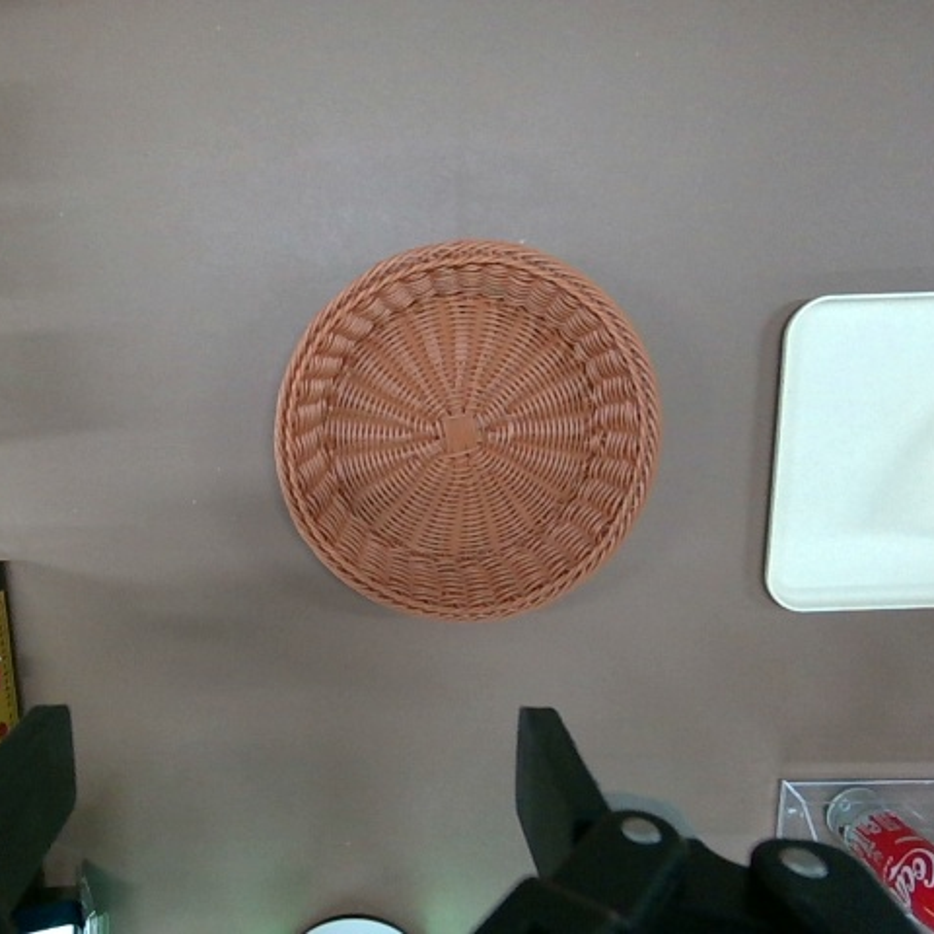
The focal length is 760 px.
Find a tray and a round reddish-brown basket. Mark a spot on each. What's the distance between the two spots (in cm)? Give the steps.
Tray: at (878, 368), depth ≈ 60.8 cm
Round reddish-brown basket: at (466, 427), depth ≈ 61.0 cm
Gap across the image ≈ 33.9 cm
Depth gap = 61.0 - 60.8 = 0.2 cm
Total distance = sqrt(gap across the image^2 + depth gap^2) = sqrt(33.9^2 + 0.2^2) = 33.9 cm
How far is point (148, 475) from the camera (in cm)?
64.0
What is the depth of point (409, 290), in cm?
57.5
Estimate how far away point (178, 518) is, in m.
0.647
